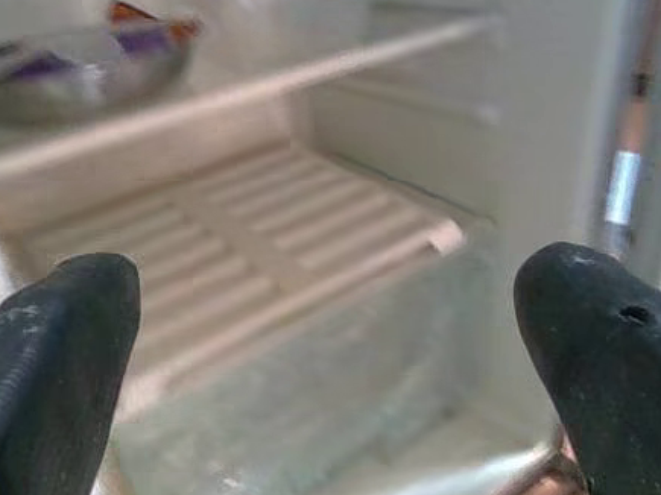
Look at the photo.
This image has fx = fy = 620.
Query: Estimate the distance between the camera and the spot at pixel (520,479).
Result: The spot at pixel (520,479) sits about 56.8 cm away.
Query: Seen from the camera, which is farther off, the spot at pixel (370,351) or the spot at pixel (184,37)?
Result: the spot at pixel (370,351)
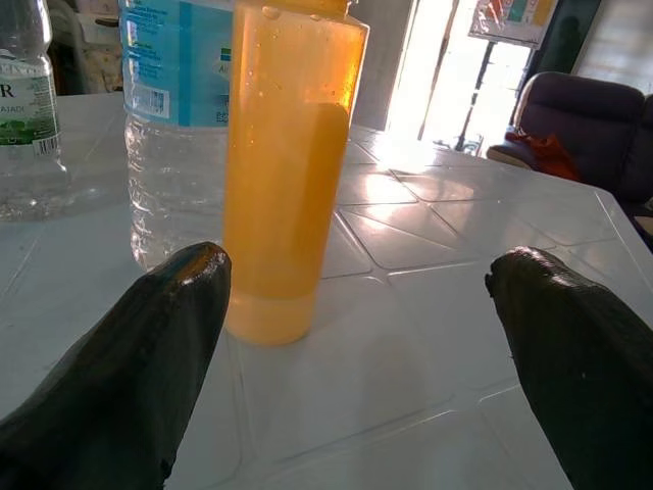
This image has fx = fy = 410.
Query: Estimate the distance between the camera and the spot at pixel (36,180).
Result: The spot at pixel (36,180) sits about 25.6 cm away.
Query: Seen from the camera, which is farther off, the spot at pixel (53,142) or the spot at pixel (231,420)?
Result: the spot at pixel (53,142)
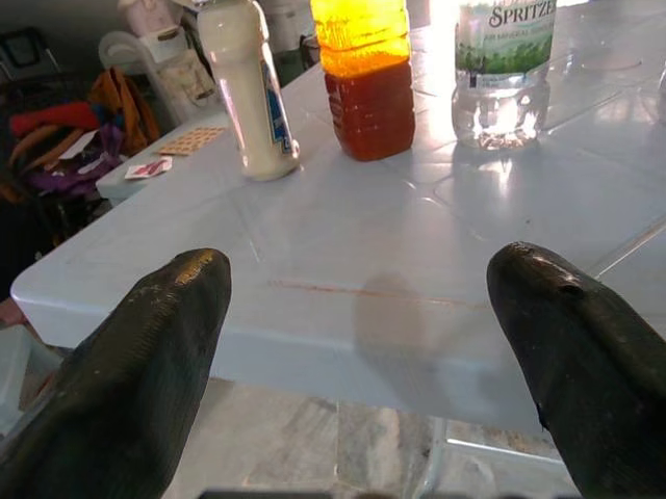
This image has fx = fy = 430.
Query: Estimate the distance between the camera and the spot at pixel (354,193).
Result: The spot at pixel (354,193) sits about 27.6 cm away.
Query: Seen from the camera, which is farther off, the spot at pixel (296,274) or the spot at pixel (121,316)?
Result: the spot at pixel (296,274)
